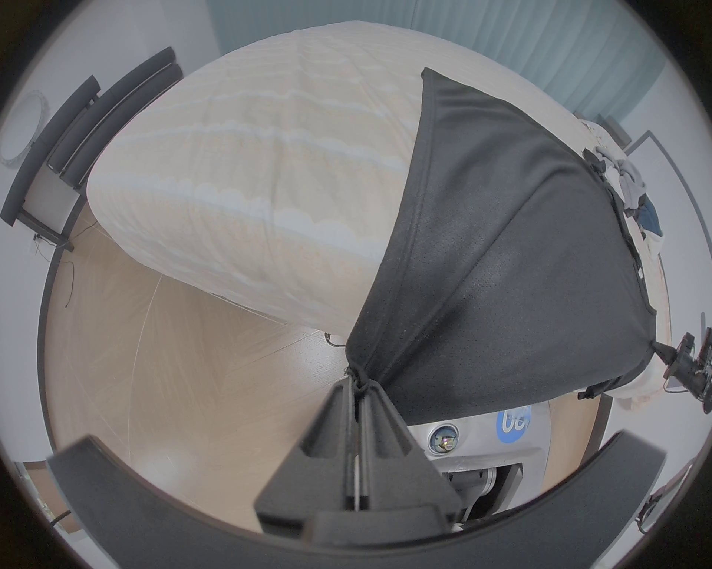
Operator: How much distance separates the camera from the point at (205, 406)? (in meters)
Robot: 0.413 m
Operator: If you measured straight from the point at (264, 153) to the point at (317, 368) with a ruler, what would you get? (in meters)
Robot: 0.483 m
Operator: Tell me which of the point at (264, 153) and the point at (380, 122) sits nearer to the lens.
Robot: The point at (264, 153)
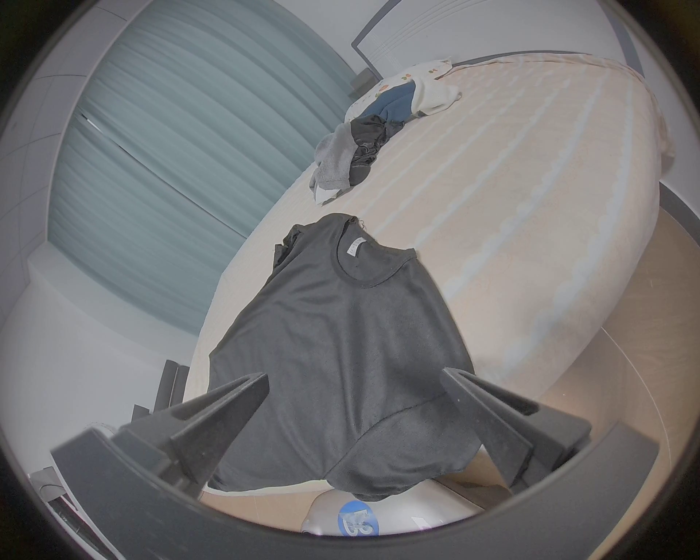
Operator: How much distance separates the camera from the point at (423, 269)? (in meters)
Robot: 0.185 m
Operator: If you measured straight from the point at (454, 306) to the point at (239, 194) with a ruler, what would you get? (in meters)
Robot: 1.794 m
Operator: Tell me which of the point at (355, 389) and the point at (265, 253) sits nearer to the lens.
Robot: The point at (355, 389)
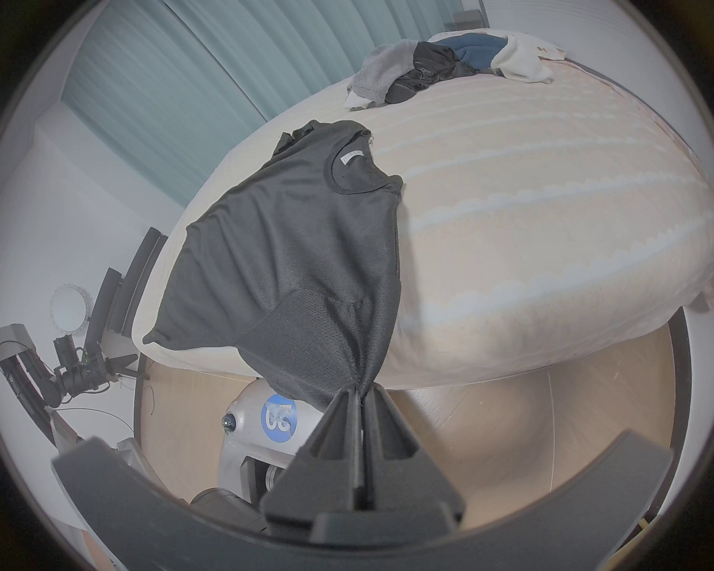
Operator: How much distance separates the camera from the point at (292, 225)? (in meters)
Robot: 0.214 m
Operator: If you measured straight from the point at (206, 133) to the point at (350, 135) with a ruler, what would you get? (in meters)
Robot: 2.030 m
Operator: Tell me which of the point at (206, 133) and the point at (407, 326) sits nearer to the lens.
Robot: The point at (407, 326)
